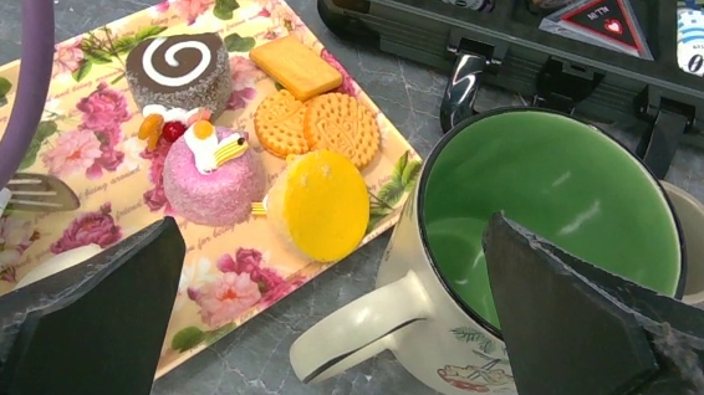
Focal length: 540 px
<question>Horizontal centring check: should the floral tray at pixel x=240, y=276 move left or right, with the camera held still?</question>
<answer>Right.</answer>
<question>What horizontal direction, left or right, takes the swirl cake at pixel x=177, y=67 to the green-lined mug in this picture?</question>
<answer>Right.</answer>
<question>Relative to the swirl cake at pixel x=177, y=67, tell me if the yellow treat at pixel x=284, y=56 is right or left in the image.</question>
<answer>Right.</answer>
